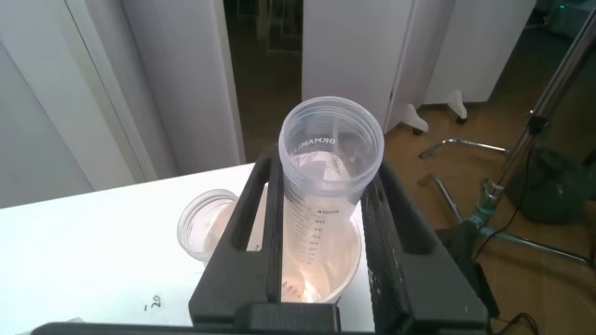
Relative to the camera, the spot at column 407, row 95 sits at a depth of 142.1 cm.
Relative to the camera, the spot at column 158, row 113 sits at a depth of 99.8 cm.
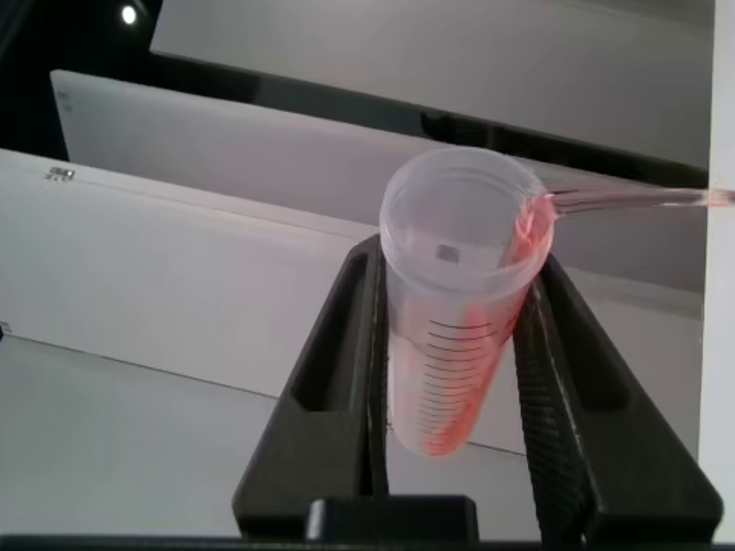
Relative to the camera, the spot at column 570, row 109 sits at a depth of 137.2 cm.
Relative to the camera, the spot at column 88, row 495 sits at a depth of 102.2 cm.
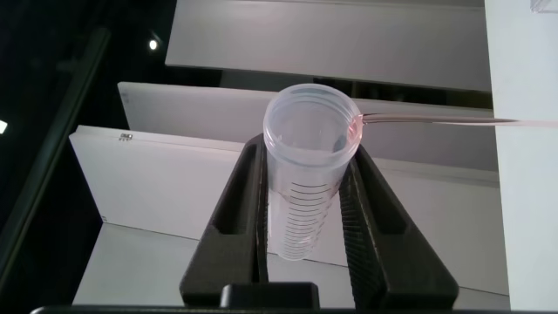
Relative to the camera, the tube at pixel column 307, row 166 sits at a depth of 9.5 cm.
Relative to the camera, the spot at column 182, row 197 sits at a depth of 100.2 cm.
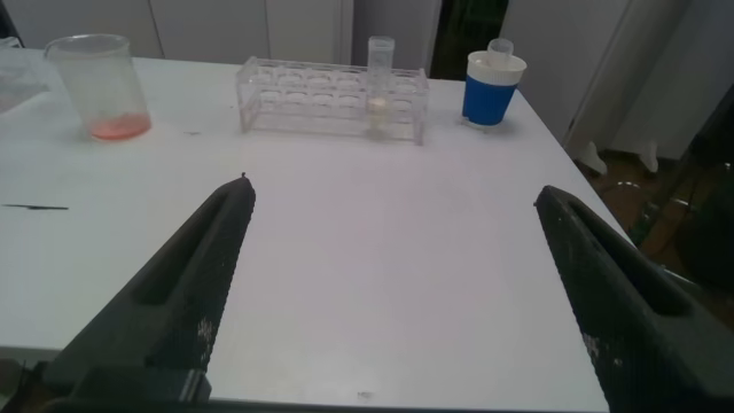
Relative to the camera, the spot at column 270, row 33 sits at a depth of 132.3 cm.
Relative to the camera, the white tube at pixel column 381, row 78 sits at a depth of 46.3 cm.
